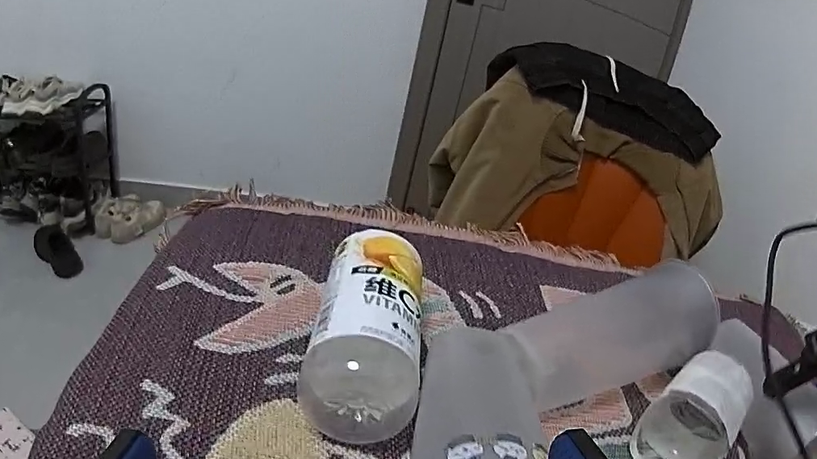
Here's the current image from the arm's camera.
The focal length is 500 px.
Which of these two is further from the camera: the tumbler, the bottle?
The tumbler.
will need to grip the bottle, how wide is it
57 mm.
